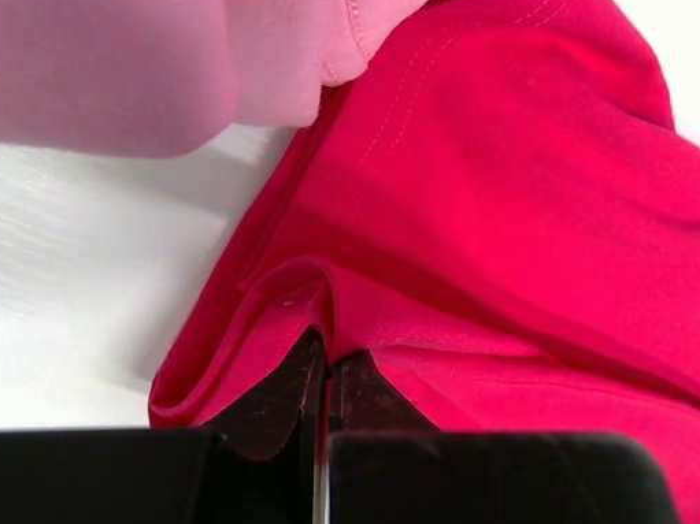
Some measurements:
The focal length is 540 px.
1. What is the direct line distance between the surface at [269, 111] and the surface at [440, 316]? No need to be exact. Don't use digits.
Eleven centimetres
2. Has the surface at [503, 204] got more than 8.2 centimetres of space between it and the camera? Answer yes or no.
Yes
3. I need to know which of the surface at [440, 316] and the surface at [292, 69] is farther from the camera.
The surface at [440, 316]
4. Find out if the surface at [673, 229] is farther than 30 centimetres from the camera
Answer yes or no.
No
5. Compute the depth of the surface at [207, 357] in camera coordinates. No need to be exact. Don't use digits.
Eighteen centimetres
6. Tell me the distance from the camera to the surface at [269, 111]. No need to be exact. Don't use digits.
Eleven centimetres
